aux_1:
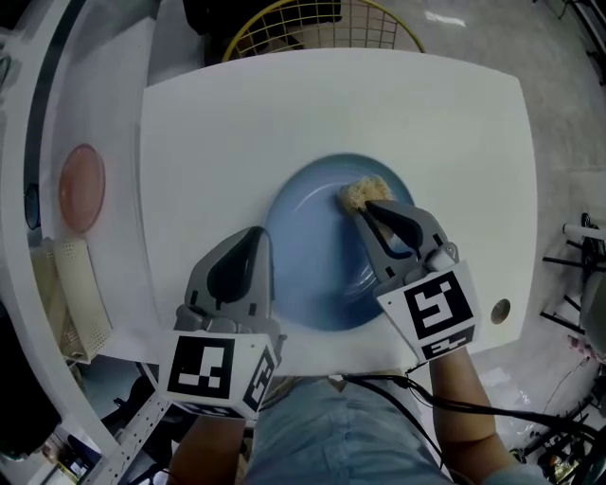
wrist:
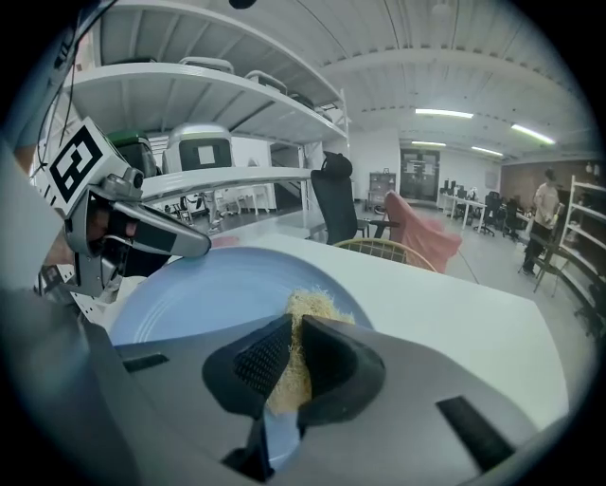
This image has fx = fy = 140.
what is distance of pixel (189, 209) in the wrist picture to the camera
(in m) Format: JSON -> {"value_m": 3.89}
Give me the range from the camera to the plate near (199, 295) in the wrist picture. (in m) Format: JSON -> {"value_m": 0.14}
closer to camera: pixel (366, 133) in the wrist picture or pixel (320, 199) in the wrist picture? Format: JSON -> {"value": "pixel (320, 199) in the wrist picture"}
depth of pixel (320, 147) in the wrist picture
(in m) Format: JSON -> {"value_m": 1.58}
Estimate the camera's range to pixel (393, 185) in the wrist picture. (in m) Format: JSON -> {"value_m": 3.86}
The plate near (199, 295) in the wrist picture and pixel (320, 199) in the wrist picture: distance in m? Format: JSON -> {"value_m": 0.78}
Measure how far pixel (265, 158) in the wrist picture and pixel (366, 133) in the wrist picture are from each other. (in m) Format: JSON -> {"value_m": 3.24}
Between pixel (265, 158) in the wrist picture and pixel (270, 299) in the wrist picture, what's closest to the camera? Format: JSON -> {"value": "pixel (270, 299) in the wrist picture"}
